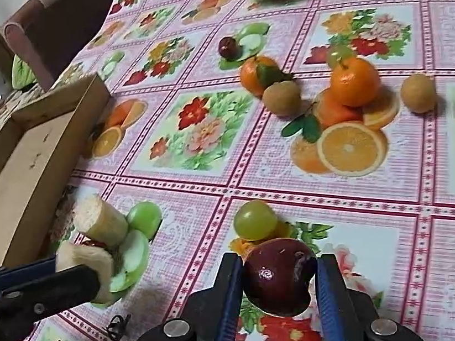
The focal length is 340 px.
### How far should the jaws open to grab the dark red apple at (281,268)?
2.4 cm

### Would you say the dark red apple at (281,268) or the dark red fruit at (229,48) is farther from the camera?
The dark red fruit

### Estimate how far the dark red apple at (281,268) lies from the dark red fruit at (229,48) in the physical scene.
27.2 cm

